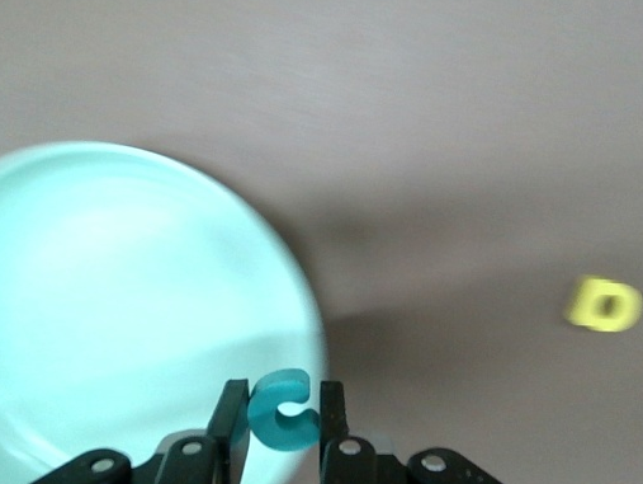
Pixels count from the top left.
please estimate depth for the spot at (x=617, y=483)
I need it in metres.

0.254m

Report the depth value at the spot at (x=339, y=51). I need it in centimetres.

22.0cm

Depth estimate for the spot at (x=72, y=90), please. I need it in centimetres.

22.7cm

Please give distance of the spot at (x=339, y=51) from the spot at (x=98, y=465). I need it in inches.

7.3in

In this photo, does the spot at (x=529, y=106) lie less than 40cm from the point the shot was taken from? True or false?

True

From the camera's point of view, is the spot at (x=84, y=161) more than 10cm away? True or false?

True

